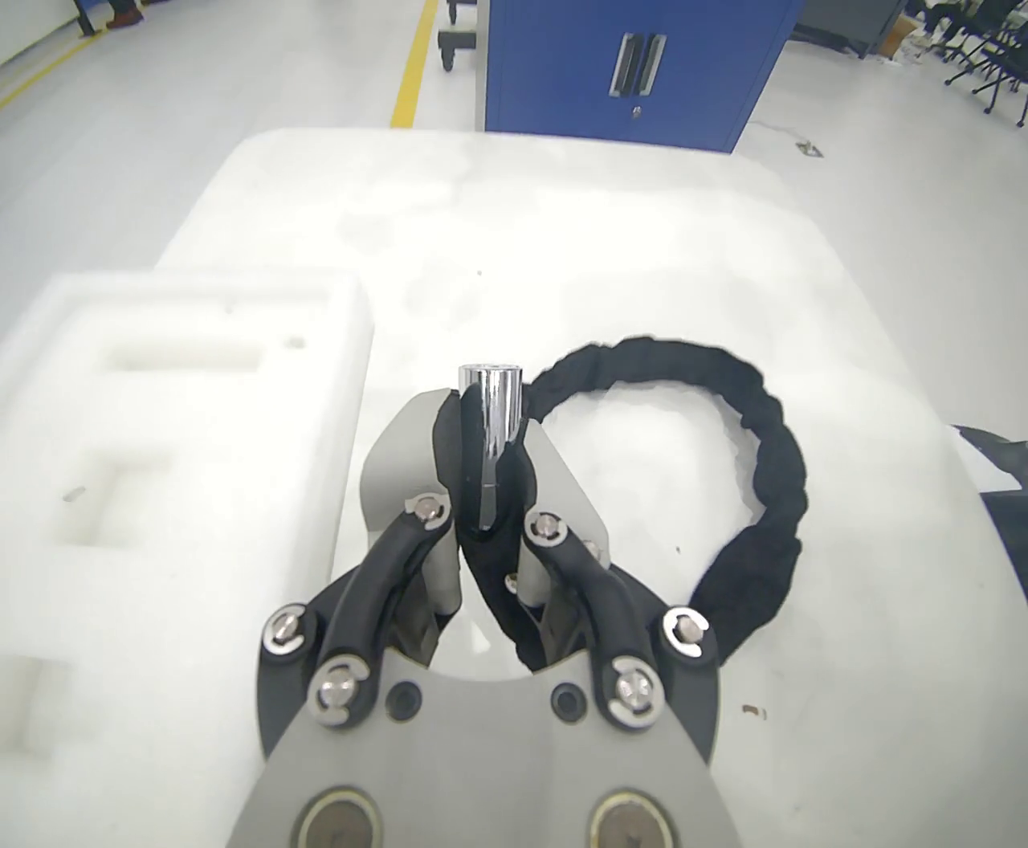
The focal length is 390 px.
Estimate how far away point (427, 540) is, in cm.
8.1
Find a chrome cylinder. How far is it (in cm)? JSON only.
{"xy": [491, 413], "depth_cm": 11.0}
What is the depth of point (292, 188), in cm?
35.2
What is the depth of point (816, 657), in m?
0.18
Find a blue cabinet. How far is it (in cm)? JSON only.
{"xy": [626, 65], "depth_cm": 75.9}
